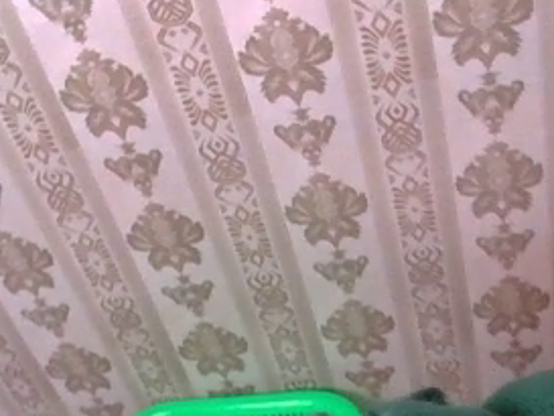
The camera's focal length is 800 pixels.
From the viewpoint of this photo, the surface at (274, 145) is 629mm away.
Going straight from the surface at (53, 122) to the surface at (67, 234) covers 106mm.
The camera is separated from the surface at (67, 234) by 694mm.
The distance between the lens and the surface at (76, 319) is 748mm.
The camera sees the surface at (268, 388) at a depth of 778mm.
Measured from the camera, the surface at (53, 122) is 635mm away.
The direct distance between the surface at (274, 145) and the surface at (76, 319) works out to 269mm.
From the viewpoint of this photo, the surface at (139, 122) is 629mm away.
